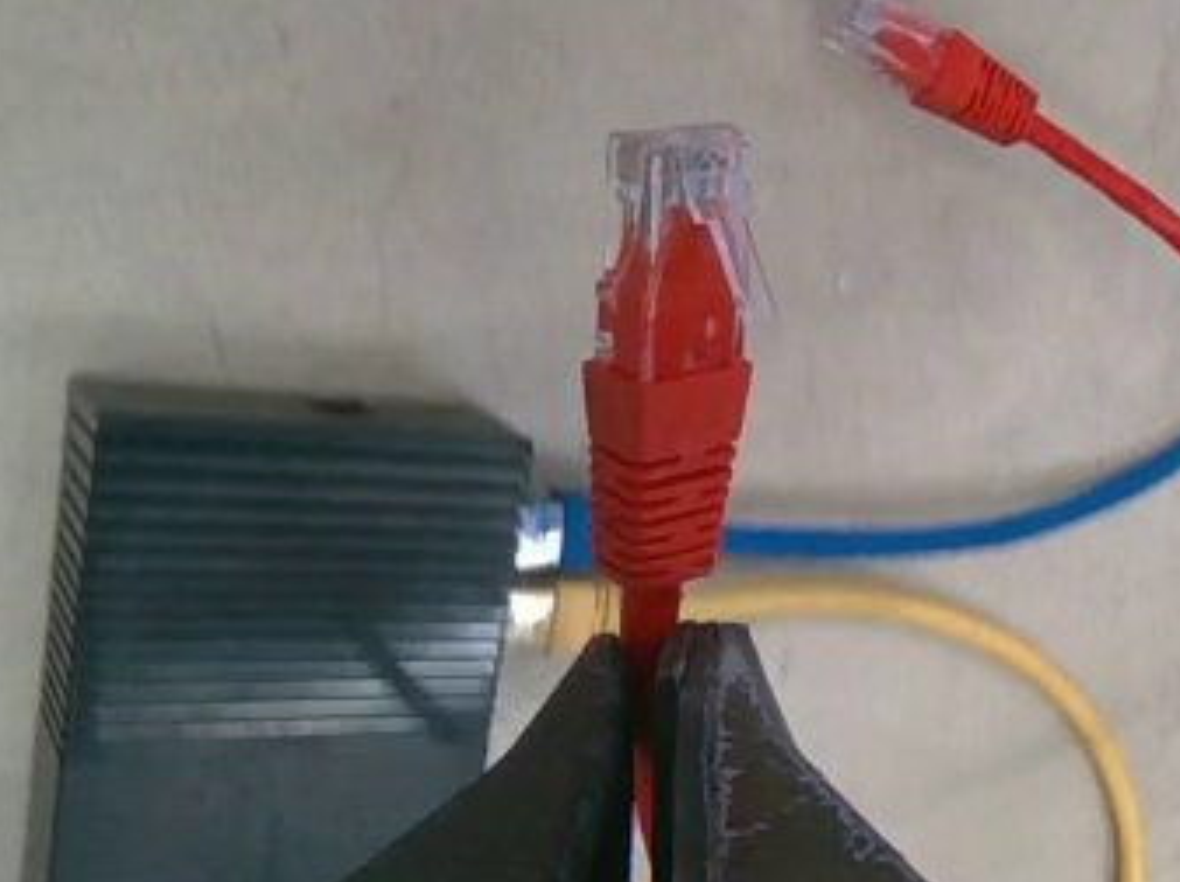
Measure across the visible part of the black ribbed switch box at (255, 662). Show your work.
Physical span ≈ 6.6 cm
Endpoints: (46, 643), (492, 684)
Span in the image = sqrt((492 - 46)^2 + (684 - 643)^2) = 448 px
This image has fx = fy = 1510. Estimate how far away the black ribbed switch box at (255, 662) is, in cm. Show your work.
Depth = focal length * physical span / span in the image = 1510 * 6.6 / 448 = 22.2 cm
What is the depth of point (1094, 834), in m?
0.361
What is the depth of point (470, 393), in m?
0.260
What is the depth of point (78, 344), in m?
0.227
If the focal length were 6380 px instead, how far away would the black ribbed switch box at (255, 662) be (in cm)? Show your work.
Depth = focal length * physical span / span in the image = 6380 * 6.6 / 448 = 94.0 cm
